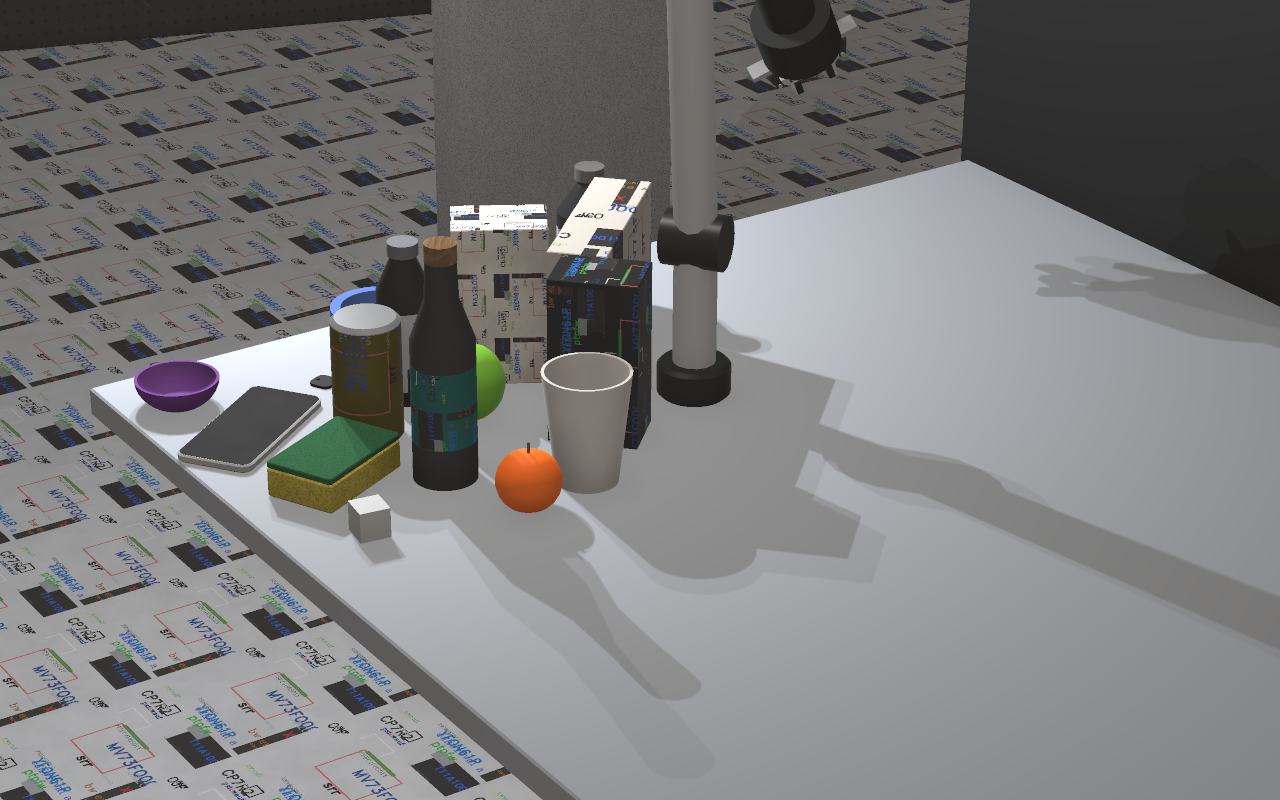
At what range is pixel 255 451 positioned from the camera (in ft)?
9.048

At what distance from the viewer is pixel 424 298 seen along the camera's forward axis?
2650 mm

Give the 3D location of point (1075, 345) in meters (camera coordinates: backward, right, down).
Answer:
(-2.998, 0.436, -0.055)

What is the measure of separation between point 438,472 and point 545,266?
0.267 meters

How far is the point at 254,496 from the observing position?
8.843 ft

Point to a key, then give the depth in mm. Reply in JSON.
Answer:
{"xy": [322, 382], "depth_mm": 2904}

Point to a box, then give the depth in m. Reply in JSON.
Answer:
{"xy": [505, 282], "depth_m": 2.863}

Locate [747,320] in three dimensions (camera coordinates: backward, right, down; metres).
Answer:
(-3.048, 0.110, -0.081)

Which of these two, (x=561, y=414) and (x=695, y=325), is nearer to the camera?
(x=561, y=414)

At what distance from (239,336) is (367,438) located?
2185 mm

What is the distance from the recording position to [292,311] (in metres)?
4.957

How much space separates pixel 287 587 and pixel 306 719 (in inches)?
13.64

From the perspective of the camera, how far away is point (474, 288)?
9.396ft

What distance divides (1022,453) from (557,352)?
0.442 m

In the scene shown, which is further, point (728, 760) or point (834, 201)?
point (834, 201)

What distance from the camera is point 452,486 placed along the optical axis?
2.706 meters

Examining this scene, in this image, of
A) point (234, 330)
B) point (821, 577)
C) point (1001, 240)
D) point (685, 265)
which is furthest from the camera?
point (234, 330)

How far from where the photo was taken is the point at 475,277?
2859mm

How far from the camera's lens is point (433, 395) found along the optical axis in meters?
2.666
